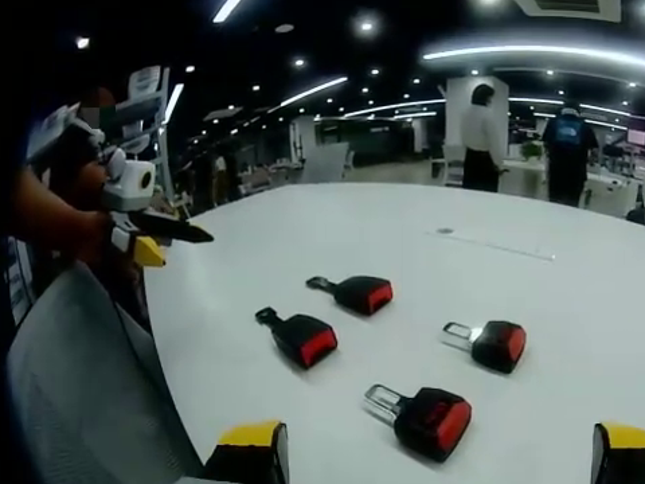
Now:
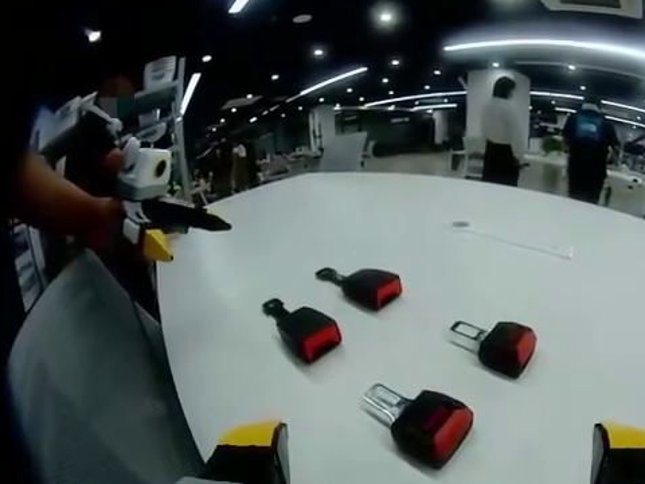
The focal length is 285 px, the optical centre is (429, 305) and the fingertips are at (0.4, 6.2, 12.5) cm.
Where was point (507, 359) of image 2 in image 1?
[499, 356]
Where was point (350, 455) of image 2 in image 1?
[353, 453]
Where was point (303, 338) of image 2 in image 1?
[299, 344]
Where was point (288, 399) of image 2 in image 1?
[286, 404]
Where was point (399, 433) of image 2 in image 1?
[402, 429]
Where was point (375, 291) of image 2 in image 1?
[367, 296]
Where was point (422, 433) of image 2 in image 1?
[424, 428]
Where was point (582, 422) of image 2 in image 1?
[575, 417]
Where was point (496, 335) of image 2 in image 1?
[488, 334]
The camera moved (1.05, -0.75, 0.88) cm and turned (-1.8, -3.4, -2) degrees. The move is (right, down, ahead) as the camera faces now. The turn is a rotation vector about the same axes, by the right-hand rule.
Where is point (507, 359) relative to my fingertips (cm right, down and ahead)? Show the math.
In image 1: (499, 356)
Lens distortion: small
Without the rotation = (499, 356) rotated by (1.8, 3.4, 2) degrees = (515, 350)
Disparity in y = 350 − 359 = -9 px, too small to triangulate
Depth ≈ 25.9 cm
Right of the camera ≈ 7.4 cm
Down from the camera ≈ 5.1 cm
Offset = (right, down, depth) − fingertips = (7.4, 5.1, 25.9) − (0.4, 6.2, 12.5) = (7.0, -1.1, 13.4) cm
Is that point where the fingertips would close? no
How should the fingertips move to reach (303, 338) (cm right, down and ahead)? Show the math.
In image 1: (299, 344)
Lens distortion: small
Without the rotation = (299, 344) rotated by (1.8, 3.4, 2) degrees = (318, 330)
Disparity in x = 318 − 303 = 15 px
Pixels from centre = 318 − 429 = -111 px
Depth = (focal length × move right − pixels from centre × move ahead) ÷ disparity = (285 × 1.05 − (-111) × 0.88) ÷ 15 = (299.25 − (-97.68)) ÷ 15 = 396.93 ÷ 15 = 26.5 cm
Right of the camera ≈ -12.7 cm
Down from the camera ≈ 3.3 cm
Offset = (right, down, depth) − fingertips = (-12.7, 3.3, 26.5) − (0.4, 6.2, 12.5) = (-13.1, -2.9, 14.0) cm
Is that point where the fingertips would close? no
